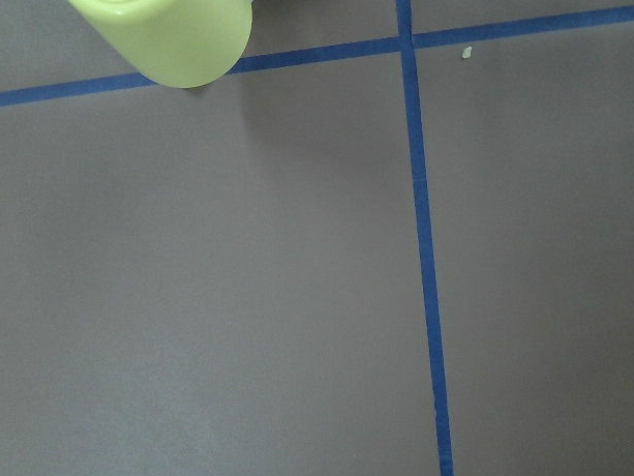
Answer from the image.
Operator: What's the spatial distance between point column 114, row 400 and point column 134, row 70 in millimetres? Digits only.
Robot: 245
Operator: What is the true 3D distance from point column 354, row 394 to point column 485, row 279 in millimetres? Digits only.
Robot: 127
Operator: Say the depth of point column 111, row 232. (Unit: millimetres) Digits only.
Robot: 354
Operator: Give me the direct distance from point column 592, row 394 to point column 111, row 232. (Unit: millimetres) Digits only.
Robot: 369
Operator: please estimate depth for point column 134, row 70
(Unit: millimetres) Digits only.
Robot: 340
